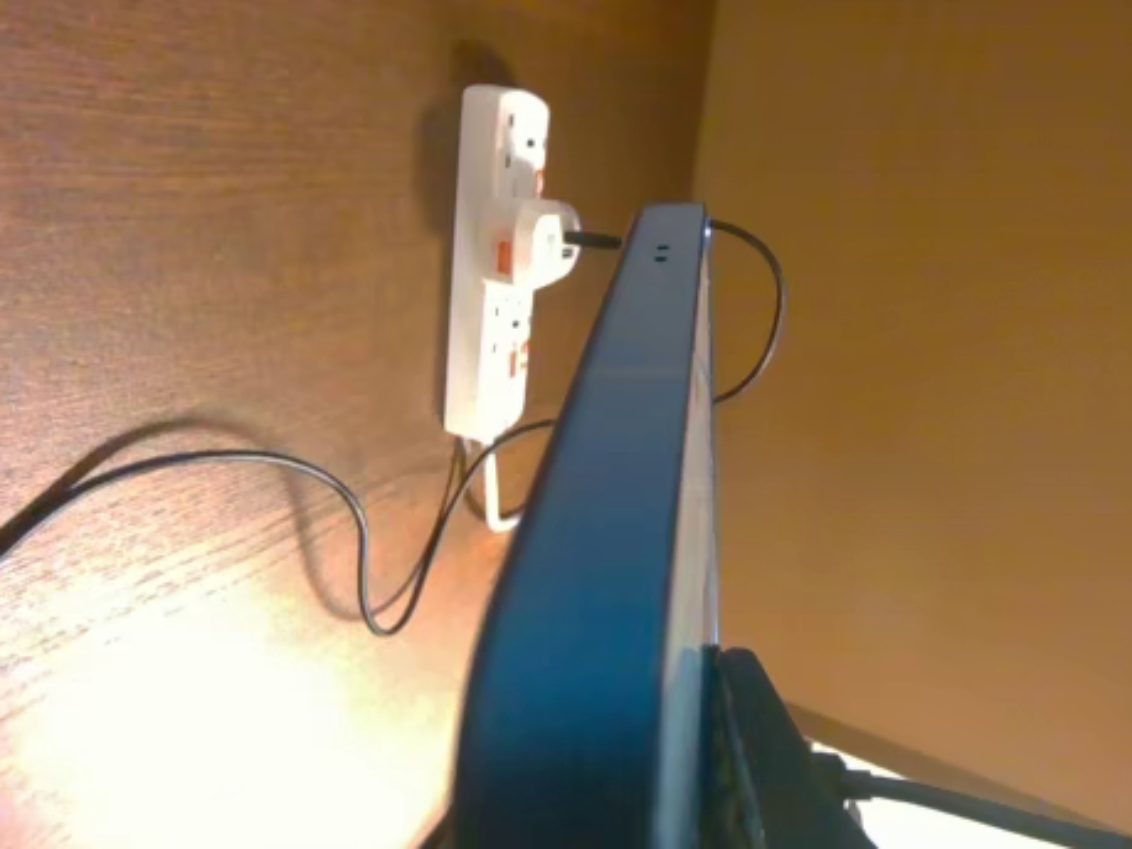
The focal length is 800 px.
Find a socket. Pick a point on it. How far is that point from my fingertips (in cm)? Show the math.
Where the fingertips would meet: at (676, 690), depth ~ 9.5 cm
Socket: at (499, 282), depth ~ 44.6 cm
Ahead = object depth - fingertip depth = 44.6 - 9.5 = 35.1 cm
Right of the fingertips ~ -10.2 cm
Down from the fingertips ~ -10.3 cm
Total distance = sqrt(ahead**2 + right**2 + down**2) = sqrt(35.1**2 + (-10.2)**2 + (-10.3)**2) = 38.0 cm
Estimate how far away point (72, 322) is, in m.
0.27
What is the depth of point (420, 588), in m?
0.51
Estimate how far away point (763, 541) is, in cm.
88.2
